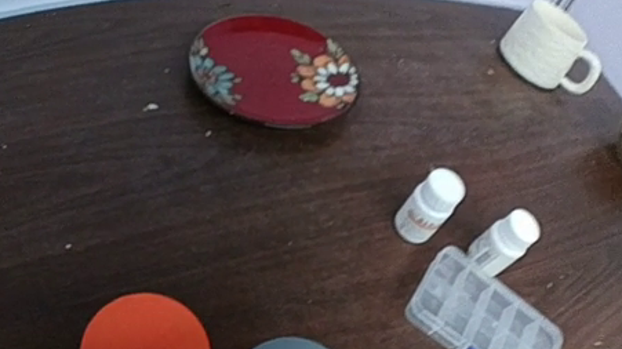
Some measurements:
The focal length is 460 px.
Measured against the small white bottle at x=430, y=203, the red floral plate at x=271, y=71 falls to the left in the image.
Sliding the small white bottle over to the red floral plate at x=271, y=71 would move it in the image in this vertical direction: up.
